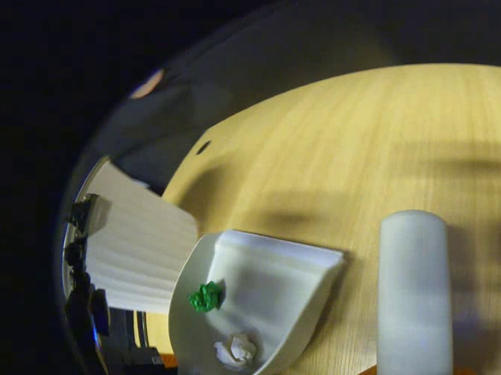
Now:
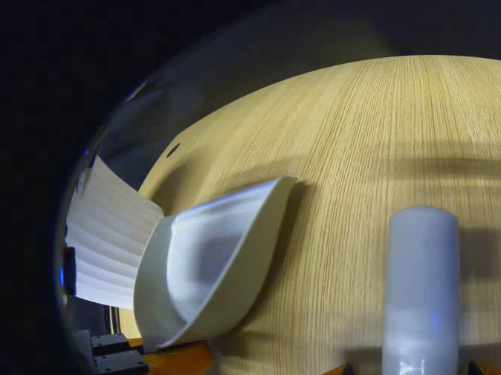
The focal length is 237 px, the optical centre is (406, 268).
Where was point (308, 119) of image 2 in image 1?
[355, 128]
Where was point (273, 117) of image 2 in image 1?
[314, 120]
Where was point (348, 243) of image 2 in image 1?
hidden
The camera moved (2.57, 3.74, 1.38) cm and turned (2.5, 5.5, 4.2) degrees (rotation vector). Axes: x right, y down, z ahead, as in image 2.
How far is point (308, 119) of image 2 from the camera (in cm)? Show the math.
In image 1: (355, 128)
Lens distortion: too large to triangulate
Estimated depth ≈ 23.3 cm
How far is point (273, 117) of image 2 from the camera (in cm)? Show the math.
In image 1: (314, 120)
Lens distortion: too large to triangulate
Estimated depth ≈ 25.0 cm
